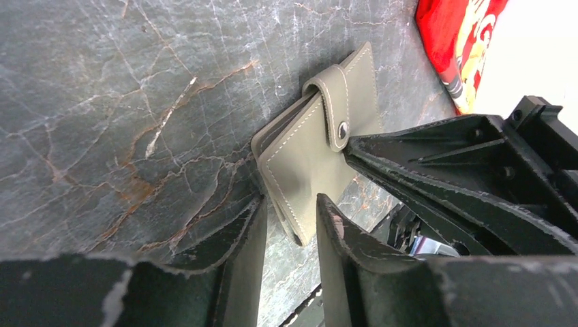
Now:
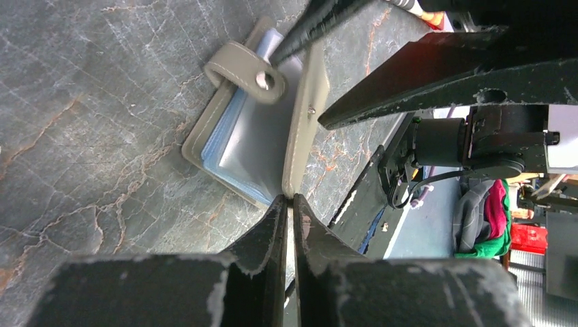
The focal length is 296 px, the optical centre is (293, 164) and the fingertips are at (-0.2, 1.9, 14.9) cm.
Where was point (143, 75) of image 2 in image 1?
[294, 66]
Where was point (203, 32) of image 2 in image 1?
[339, 51]
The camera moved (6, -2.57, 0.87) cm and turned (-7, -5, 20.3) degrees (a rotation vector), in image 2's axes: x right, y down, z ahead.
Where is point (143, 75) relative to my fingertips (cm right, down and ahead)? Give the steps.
Match in image 1: (294, 66)
Lens distortion: small
Corrected for the turn = (294, 66) rotated by (7, 5, -20.3) degrees = (278, 26)
Disparity in x = 278 - 143 = 135 px
Pixels from centre = 278 - 293 = -15 px
Depth = (focal length * move right - pixels from centre * move ahead) / disparity = (296 * 6 - (-15) * 0.87) / 135 = (1776 - (-13.05)) / 135 = 1789.05 / 135 = 13.3 cm
Right of the camera = (x - centre x) * depth / focal length = (143 - 293) * 13.3 / 296 = -6.7 cm
Down from the camera = (y - centre y) * depth / focal length = (75 - 164) * 13.3 / 296 = -4.0 cm
From the fingertips = (right, down, depth) - fingertips = (-6.7, -4.0, 13.3) - (-0.2, 1.9, 14.9) = (-6.5, -5.9, -1.6) cm
Between the fingers? no
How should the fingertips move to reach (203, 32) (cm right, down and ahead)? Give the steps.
Match in image 1: (339, 51)
Lens distortion: small
Corrected for the turn = (339, 51) rotated by (7, 5, -20.3) degrees = (317, -8)
Disparity in x = 317 - 203 = 114 px
Pixels from centre = 317 - 293 = 24 px
Depth = (focal length * move right - pixels from centre * move ahead) / disparity = (296 * 6 - 24 * 0.87) / 114 = (1776 - 20.88) / 114 = 1755.12 / 114 = 15.4 cm
Right of the camera = (x - centre x) * depth / focal length = (203 - 293) * 15.4 / 296 = -4.7 cm
Down from the camera = (y - centre y) * depth / focal length = (32 - 164) * 15.4 / 296 = -6.9 cm
From the fingertips = (right, down, depth) - fingertips = (-4.7, -6.9, 15.4) - (-0.2, 1.9, 14.9) = (-4.5, -8.8, 0.5) cm
Between the fingers? no
